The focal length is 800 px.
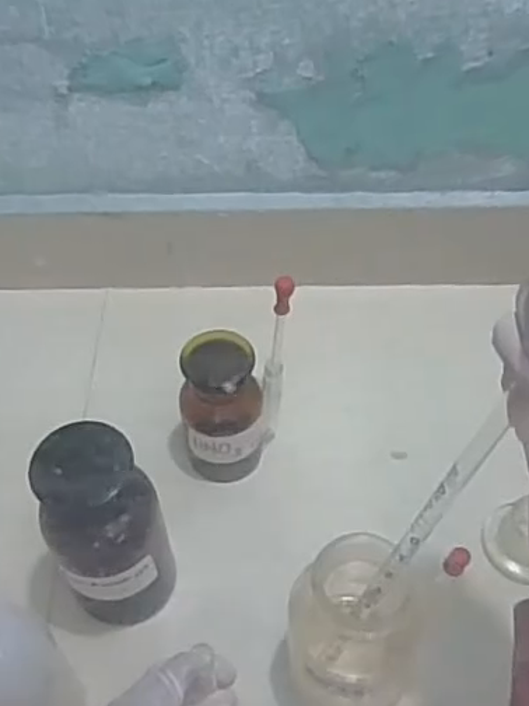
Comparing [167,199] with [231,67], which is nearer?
[231,67]

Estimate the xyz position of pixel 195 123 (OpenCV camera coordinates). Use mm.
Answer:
(-63, -202, 722)

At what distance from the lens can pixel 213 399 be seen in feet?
2.055

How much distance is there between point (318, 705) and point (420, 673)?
0.077 m

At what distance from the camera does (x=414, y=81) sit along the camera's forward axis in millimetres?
686

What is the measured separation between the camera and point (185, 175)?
76.6 centimetres

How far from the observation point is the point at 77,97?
70.1 centimetres

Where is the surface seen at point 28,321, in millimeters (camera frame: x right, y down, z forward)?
(-249, -33, 831)

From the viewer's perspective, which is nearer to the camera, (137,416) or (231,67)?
(231,67)

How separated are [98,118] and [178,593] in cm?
41.9

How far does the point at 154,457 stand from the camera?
69.6 centimetres

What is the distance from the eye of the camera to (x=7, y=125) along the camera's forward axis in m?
0.720

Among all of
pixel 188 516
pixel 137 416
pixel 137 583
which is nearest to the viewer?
pixel 137 583

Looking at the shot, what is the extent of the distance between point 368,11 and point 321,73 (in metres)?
0.061

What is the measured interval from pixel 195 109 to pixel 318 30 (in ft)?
0.415

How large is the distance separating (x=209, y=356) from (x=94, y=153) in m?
0.257

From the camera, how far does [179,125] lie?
2.378ft

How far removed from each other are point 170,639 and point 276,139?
1.445ft

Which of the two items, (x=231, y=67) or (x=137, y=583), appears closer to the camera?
(x=137, y=583)

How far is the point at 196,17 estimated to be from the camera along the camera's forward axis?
0.648 meters

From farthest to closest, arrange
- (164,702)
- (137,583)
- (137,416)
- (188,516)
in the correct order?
(137,416) > (188,516) > (137,583) > (164,702)

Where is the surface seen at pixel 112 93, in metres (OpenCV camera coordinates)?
(-0.133, -0.224, 0.700)

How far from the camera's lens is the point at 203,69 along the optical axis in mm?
681
